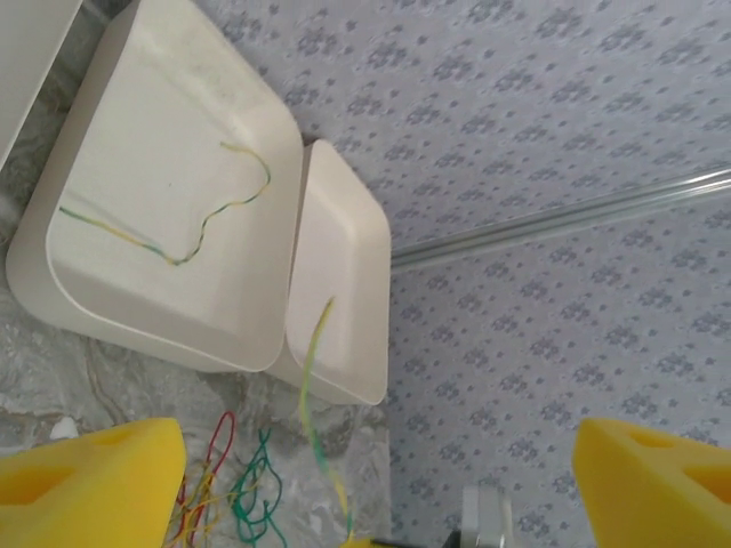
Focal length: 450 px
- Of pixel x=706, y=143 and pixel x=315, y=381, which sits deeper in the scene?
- pixel x=706, y=143
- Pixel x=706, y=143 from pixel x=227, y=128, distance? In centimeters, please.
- 73.7 cm
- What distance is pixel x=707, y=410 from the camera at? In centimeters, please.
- 67.9 cm
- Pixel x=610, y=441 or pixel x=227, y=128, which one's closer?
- pixel x=610, y=441
